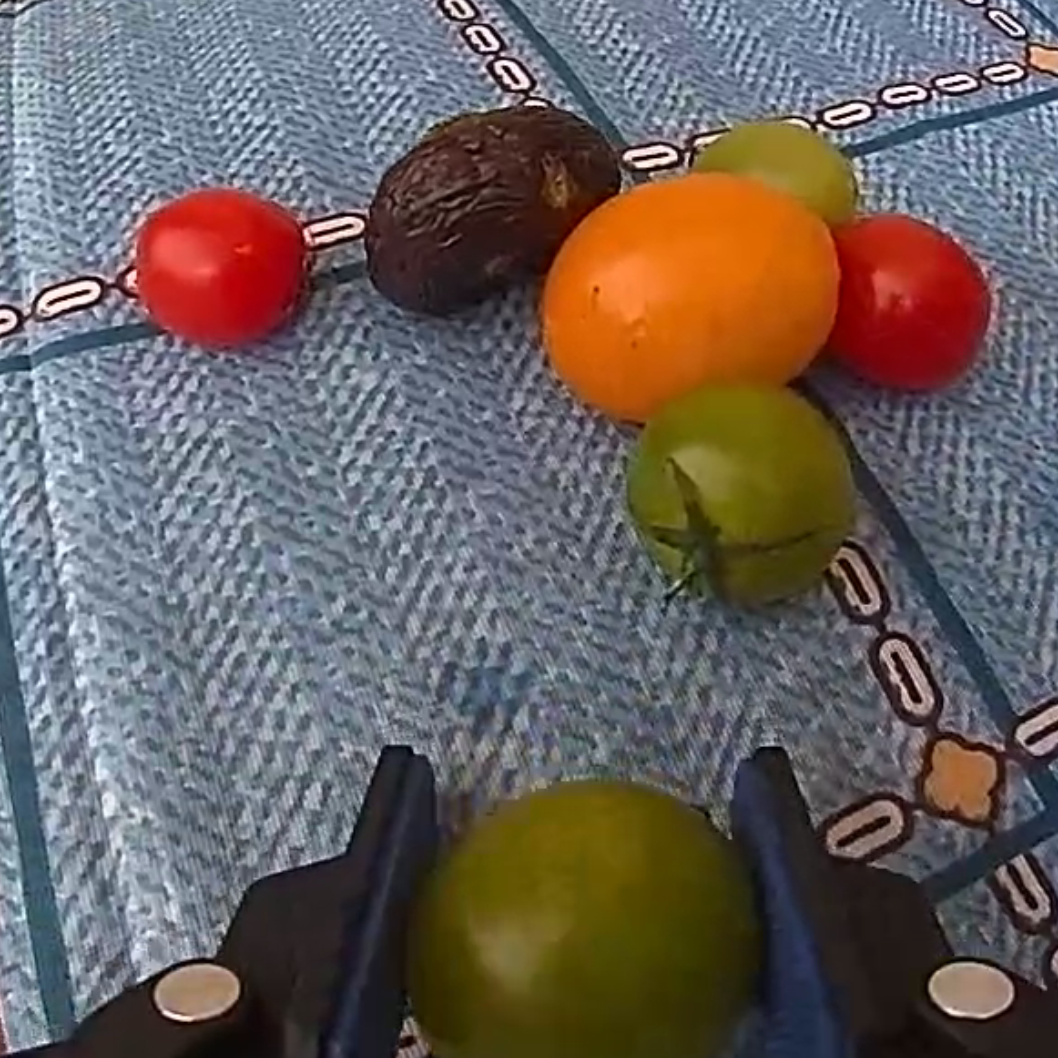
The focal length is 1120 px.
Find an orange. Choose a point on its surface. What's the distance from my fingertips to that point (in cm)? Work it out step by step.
Where the fingertips would meet: pixel (572, 797), depth ~ 13.1 cm
Orange: pixel (703, 275), depth ~ 15.0 cm
Forward = object depth - fingertip depth = 15.0 - 13.1 = 1.9 cm
Right of the fingertips ~ 1.8 cm
Down from the fingertips ~ -6.6 cm
Total distance = sqrt(forward**2 + right**2 + down**2) = sqrt(1.9**2 + 1.8**2 + (-6.6)**2) = 7.1 cm
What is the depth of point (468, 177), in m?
0.156
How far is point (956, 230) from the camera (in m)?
0.207
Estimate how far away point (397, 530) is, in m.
0.155
